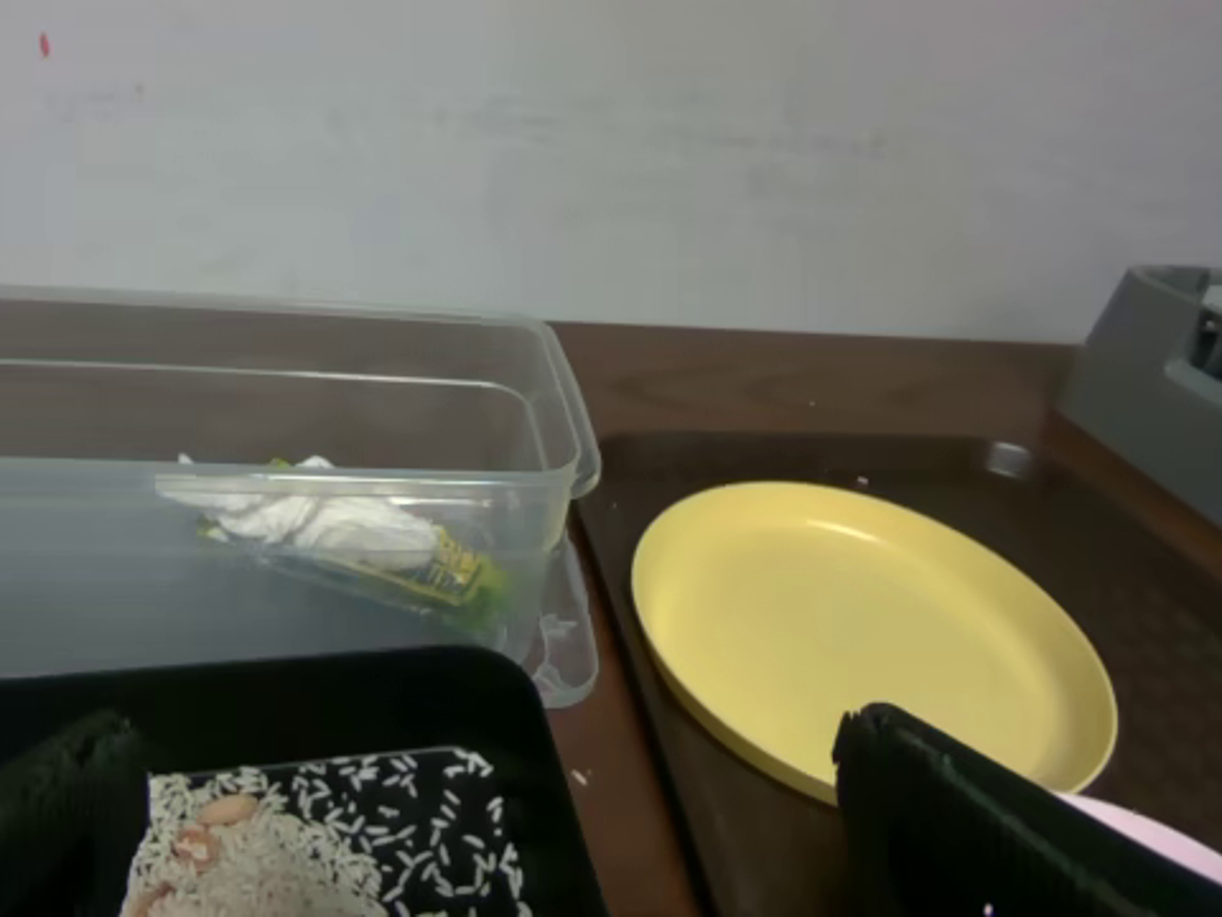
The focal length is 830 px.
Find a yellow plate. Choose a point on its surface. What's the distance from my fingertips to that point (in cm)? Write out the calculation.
Where the fingertips would meet: pixel (480, 752), depth ≈ 9.5 cm
Yellow plate: pixel (823, 607), depth ≈ 36.0 cm
Ahead = object depth - fingertip depth = 36.0 - 9.5 = 26.5 cm
Right of the fingertips ≈ 14.7 cm
Down from the fingertips ≈ 3.1 cm
Distance = sqrt(ahead^2 + right^2 + down^2) = sqrt(26.5^2 + 14.7^2 + 3.1^2) = 30.5 cm
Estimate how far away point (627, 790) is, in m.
0.277
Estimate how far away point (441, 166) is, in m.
0.546
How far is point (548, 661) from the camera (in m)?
0.321
